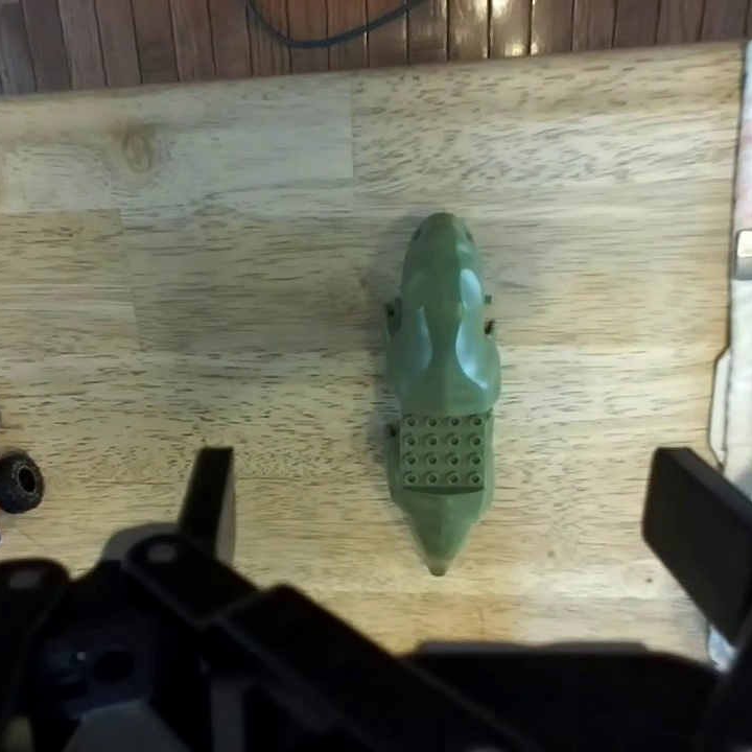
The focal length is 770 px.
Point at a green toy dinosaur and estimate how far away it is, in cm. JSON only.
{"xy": [445, 377], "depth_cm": 27.4}
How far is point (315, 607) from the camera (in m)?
0.10
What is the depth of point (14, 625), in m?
0.10
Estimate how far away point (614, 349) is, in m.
0.32
